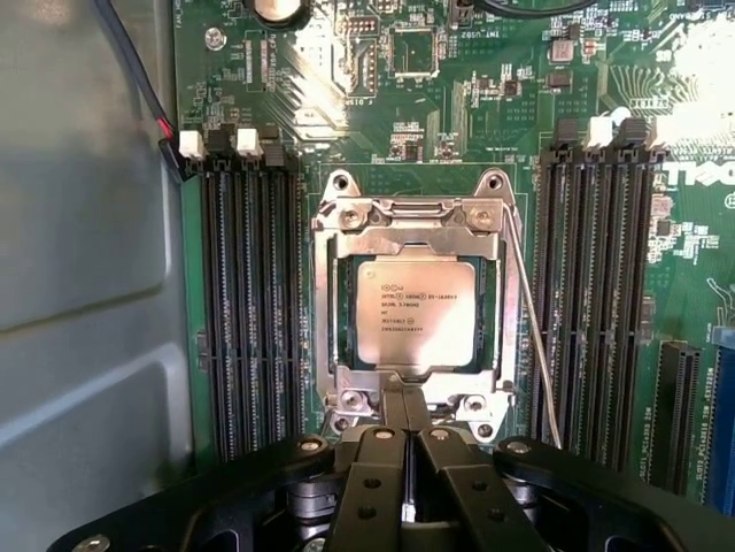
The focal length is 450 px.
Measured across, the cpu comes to 4.3 centimetres.
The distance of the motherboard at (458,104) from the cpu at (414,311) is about 7.6 centimetres.
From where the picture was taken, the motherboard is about 16.1 centimetres away.
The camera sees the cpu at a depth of 16.3 centimetres.
